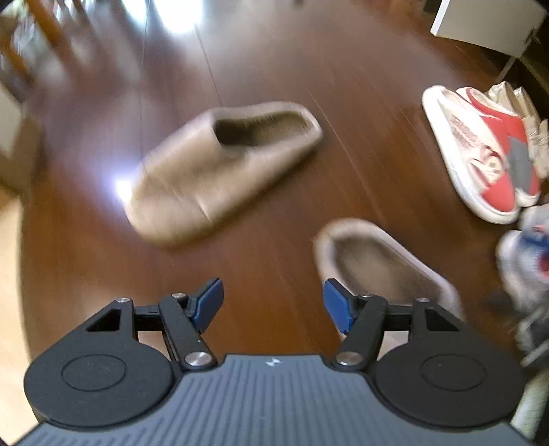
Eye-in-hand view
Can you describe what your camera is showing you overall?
I'm looking down at a shiny brown surface with two blurry, pale beige shoe-like items lying apart on it. More items, including some in red and white, are along the right side, and black gripper parts reach in from the bottom.
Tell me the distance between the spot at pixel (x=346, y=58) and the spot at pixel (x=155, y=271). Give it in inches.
About 20.0 inches.
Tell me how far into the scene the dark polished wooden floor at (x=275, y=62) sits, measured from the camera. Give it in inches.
About 16.4 inches.
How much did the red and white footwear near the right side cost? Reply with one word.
Unknown
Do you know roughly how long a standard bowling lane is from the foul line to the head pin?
It is 60 feet, or about 18.3 metres, from the foul line to the head pin.
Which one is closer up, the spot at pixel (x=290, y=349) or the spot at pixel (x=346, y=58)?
The spot at pixel (x=290, y=349).
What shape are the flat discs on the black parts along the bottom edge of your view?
Round, like circles
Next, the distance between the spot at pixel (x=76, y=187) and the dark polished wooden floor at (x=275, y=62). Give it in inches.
About 17.4 inches.
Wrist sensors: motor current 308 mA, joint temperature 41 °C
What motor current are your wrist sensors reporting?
My wrist motor current is 308 mA.
